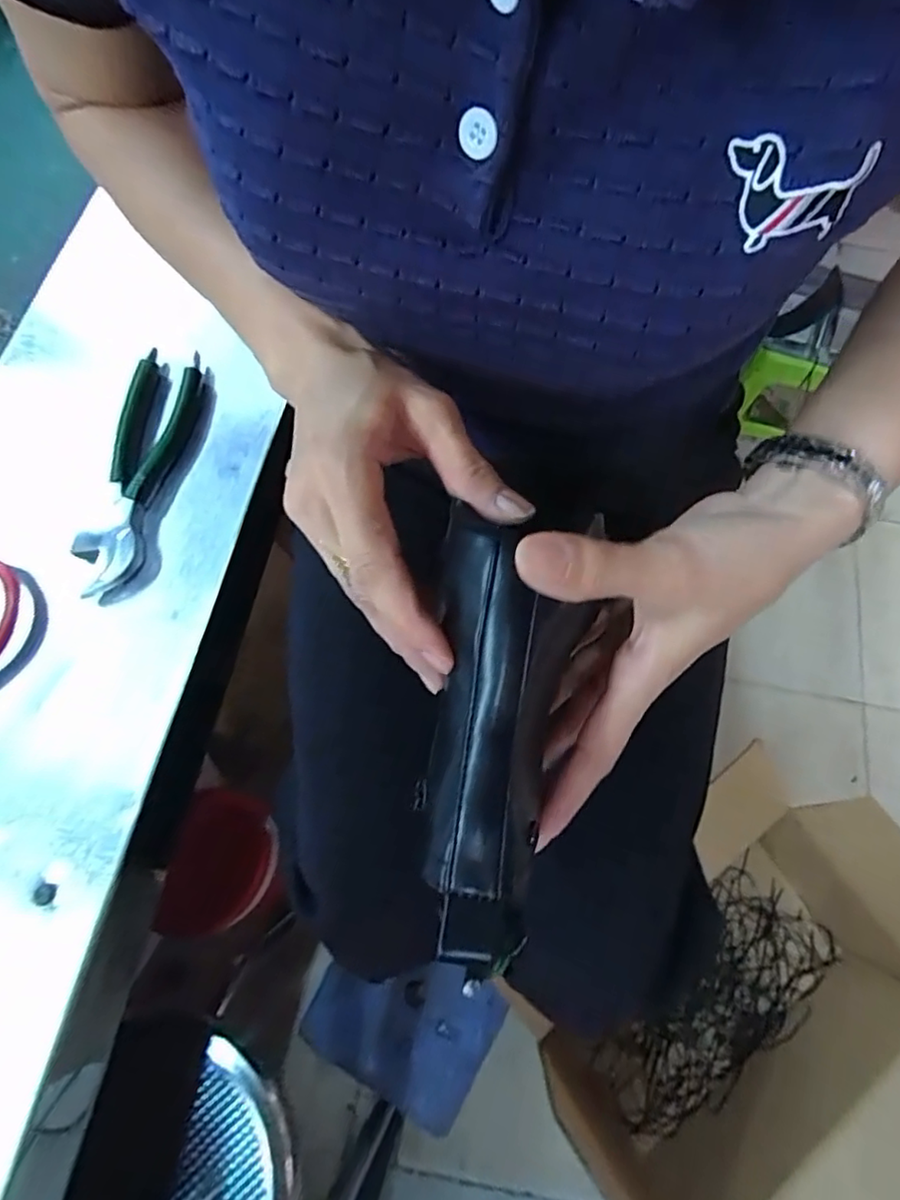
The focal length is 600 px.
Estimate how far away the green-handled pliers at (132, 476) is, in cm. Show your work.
Edge pixels: (196, 354), (105, 601)
Actual size across the line of sight ≈ 18.8 cm
Size in pixels = √((196 − 105)² + (601 − 354)²) = 263 px
Distance = focal length × actual size / size in pixels = 600 × 18.8 / 263 = 42.9 cm
